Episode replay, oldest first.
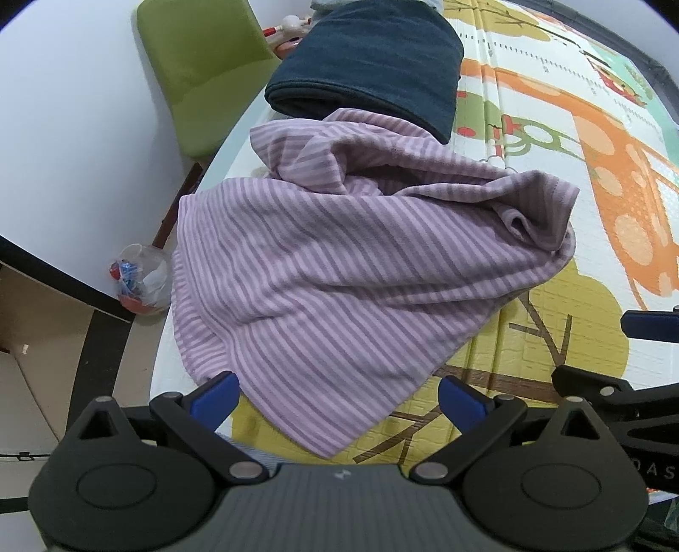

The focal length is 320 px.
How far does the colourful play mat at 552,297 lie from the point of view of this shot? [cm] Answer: 24.4
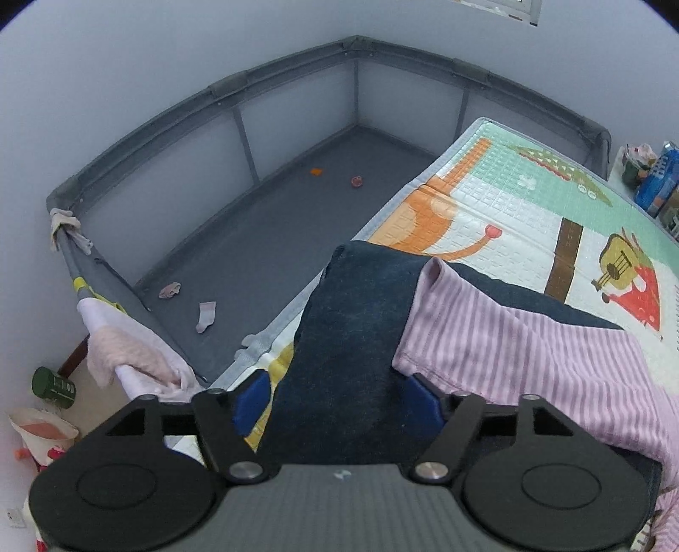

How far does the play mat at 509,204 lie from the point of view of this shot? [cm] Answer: 37.1
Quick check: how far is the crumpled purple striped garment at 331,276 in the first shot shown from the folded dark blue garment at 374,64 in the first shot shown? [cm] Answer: 26.3
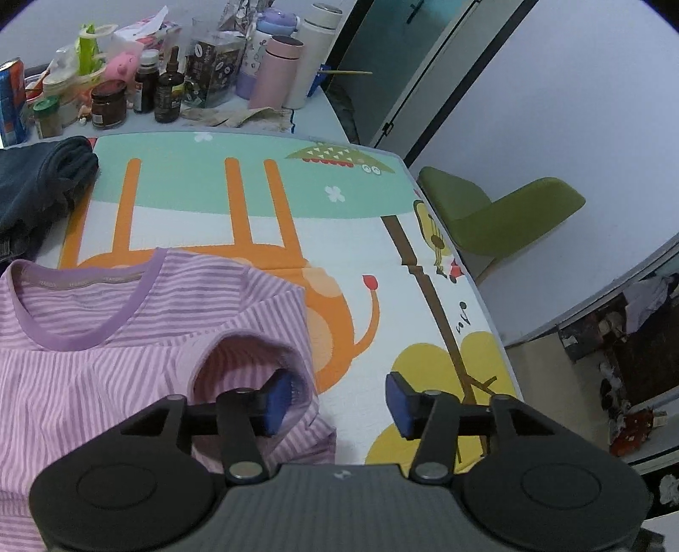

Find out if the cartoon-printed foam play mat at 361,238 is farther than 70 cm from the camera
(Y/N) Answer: N
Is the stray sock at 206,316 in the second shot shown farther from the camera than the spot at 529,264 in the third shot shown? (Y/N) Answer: N
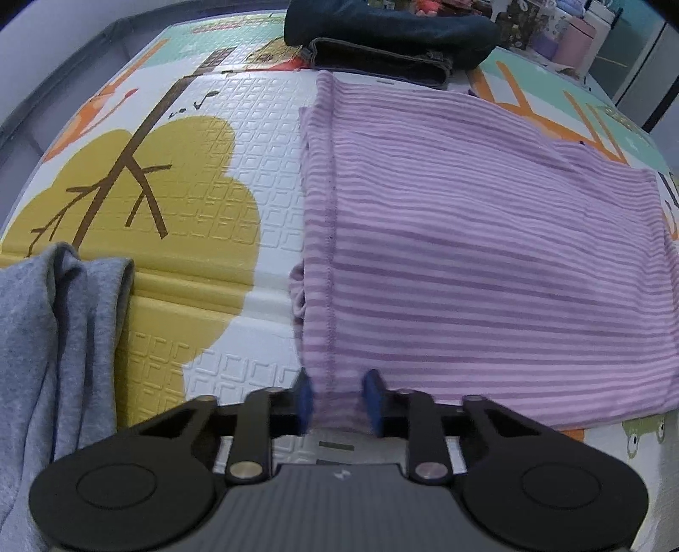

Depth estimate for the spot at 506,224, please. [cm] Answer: 18.4
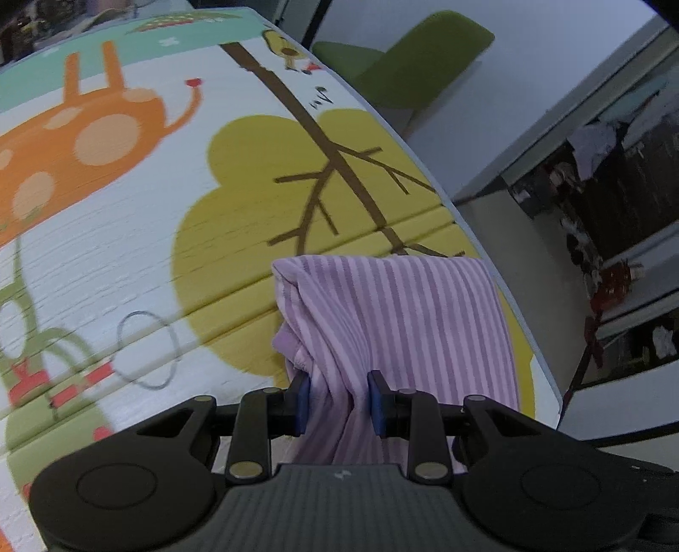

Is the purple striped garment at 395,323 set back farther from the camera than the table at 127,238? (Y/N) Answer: N
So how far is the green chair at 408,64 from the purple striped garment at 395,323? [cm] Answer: 106.6
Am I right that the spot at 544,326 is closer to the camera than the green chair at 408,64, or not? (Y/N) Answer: N
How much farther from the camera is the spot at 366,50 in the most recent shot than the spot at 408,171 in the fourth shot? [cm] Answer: 92.1
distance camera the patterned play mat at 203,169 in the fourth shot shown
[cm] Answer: 23.1
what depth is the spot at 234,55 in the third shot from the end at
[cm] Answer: 42.8
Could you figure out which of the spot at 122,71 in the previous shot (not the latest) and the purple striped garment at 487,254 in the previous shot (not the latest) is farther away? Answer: spot at 122,71 in the previous shot (not the latest)
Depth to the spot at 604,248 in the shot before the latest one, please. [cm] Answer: 19.4
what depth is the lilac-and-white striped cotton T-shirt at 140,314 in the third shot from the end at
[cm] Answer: 25.9
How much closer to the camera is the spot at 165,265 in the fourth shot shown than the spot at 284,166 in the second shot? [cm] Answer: 126.5
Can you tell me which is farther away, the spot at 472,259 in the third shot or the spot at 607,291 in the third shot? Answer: spot at 472,259 in the third shot
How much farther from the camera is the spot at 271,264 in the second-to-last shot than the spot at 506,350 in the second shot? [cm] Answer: 3.4
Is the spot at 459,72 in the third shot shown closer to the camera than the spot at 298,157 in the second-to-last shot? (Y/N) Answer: N
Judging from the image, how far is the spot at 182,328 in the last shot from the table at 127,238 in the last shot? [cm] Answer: 8.1
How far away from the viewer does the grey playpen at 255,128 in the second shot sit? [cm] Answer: 118.4
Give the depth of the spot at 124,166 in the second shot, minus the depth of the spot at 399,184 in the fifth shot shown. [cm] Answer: 48.2
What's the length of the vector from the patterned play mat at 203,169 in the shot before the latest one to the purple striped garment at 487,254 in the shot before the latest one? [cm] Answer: 22.4
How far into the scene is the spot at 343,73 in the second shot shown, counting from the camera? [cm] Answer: 133.7
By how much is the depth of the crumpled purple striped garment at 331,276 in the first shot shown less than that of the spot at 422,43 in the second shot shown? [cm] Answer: 84.3
